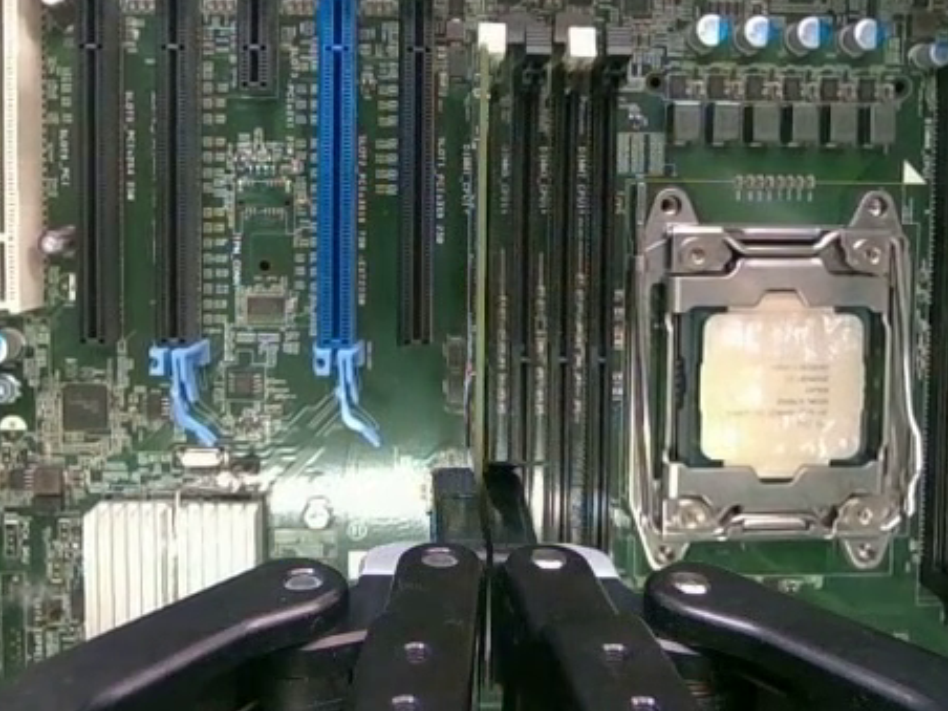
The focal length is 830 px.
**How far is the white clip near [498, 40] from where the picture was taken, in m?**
0.200m from the camera.

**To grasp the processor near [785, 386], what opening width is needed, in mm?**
About 44mm, judging by the image.

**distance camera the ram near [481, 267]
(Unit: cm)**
Roughly 21.3cm.

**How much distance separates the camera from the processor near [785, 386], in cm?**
Close to 21.5cm.

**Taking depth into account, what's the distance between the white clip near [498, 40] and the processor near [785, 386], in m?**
The distance is about 0.117m.

